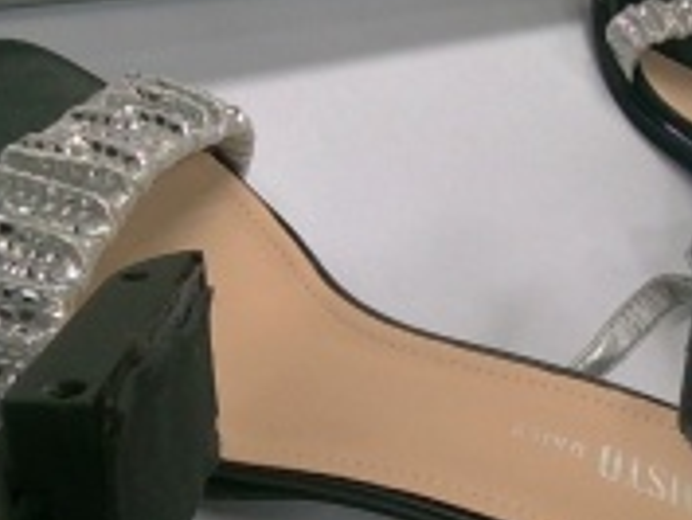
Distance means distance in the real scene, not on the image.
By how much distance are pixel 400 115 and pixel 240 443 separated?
0.160 m

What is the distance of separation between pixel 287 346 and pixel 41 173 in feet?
0.206

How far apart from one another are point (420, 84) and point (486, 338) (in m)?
0.113

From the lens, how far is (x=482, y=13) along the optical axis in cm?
36.9

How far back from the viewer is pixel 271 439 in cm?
17.3

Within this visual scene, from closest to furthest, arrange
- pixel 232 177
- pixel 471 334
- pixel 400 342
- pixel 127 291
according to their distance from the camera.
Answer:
pixel 127 291
pixel 400 342
pixel 232 177
pixel 471 334

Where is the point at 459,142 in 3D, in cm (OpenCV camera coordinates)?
(4.1, -4.1, 30.4)

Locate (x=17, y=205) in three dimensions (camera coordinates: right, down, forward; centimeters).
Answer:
(-6.2, -1.0, 16.8)

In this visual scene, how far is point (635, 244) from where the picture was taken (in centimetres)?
30.6

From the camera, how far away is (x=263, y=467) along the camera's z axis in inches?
6.62

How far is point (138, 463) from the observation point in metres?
0.081

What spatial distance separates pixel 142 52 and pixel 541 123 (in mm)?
152

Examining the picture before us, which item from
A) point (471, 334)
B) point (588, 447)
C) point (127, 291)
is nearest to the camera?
point (127, 291)

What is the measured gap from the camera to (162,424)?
0.087 meters

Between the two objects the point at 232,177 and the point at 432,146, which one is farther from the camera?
the point at 432,146

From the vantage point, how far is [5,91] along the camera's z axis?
21.3 cm

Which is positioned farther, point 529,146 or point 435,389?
point 529,146

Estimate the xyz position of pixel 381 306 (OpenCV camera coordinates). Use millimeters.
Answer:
(10, 13, 239)

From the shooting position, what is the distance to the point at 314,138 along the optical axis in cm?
27.5

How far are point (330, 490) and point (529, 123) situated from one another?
204 mm

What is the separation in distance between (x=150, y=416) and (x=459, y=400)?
108 mm

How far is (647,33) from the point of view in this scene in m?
0.355

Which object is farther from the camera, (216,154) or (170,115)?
(216,154)
